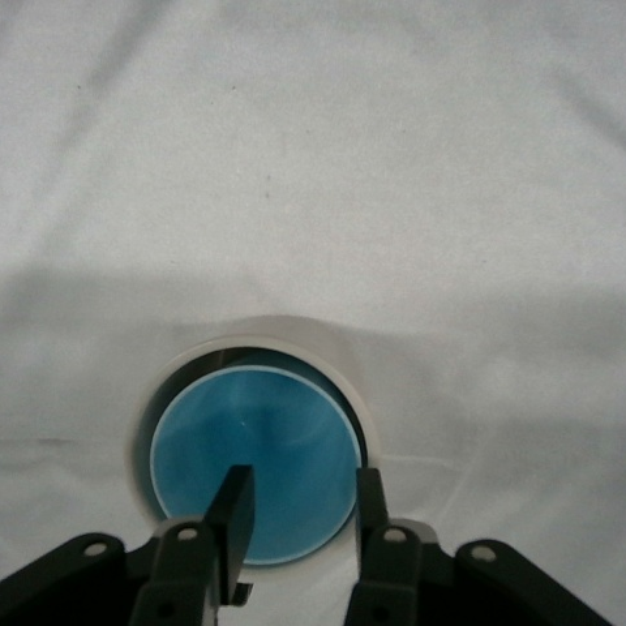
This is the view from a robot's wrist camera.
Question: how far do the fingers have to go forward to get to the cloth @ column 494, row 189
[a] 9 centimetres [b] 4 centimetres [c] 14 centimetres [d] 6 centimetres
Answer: [a]

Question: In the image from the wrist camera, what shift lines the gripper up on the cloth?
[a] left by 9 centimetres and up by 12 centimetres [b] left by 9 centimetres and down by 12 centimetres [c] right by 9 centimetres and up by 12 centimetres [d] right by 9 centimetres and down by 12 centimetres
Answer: [c]

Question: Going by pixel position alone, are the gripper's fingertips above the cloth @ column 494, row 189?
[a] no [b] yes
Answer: [a]

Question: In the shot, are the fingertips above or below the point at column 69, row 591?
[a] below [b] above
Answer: [b]

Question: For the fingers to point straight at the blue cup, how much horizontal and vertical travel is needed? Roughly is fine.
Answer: Left by 2 centimetres and up by 2 centimetres

